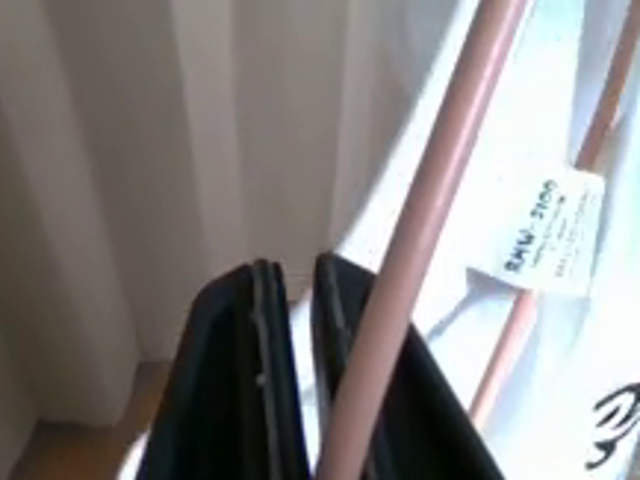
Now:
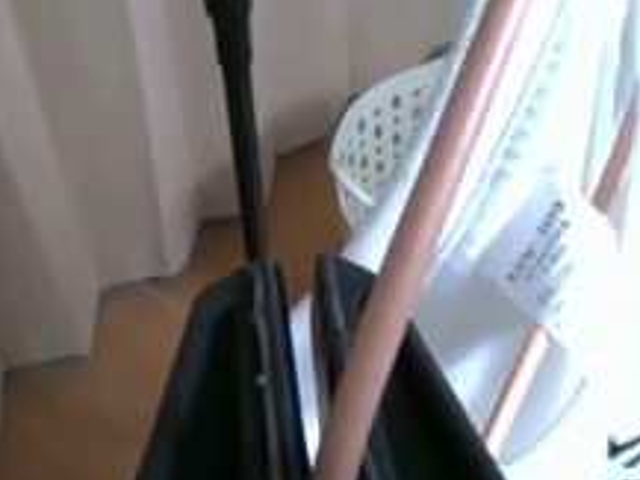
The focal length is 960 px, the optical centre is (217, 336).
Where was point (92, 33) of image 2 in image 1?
[302, 55]
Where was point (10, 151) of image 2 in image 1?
[197, 155]
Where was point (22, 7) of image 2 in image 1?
[240, 18]
